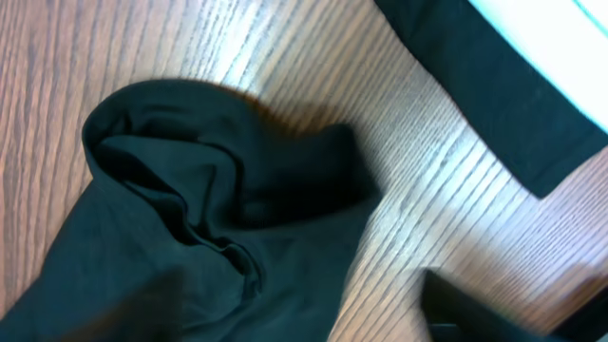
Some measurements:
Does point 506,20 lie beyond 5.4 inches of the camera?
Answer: yes
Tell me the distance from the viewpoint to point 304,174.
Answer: 9.1 inches
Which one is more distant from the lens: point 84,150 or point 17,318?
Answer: point 17,318
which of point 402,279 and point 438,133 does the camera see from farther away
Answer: point 402,279
